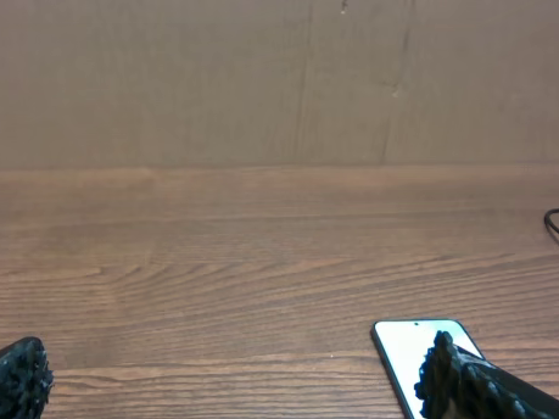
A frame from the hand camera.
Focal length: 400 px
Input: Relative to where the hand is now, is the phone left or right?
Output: right
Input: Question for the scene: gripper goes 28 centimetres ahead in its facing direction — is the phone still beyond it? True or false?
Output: false
